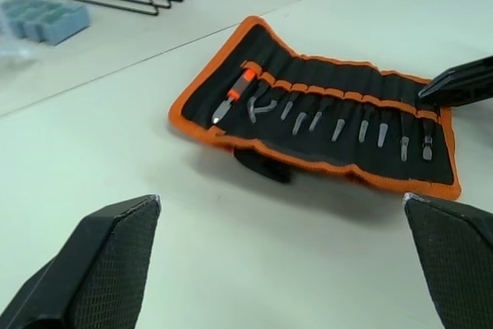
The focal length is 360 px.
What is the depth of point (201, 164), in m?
0.256
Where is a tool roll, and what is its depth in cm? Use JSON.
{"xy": [285, 110], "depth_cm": 28.3}
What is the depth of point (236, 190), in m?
0.238
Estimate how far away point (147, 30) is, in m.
0.432
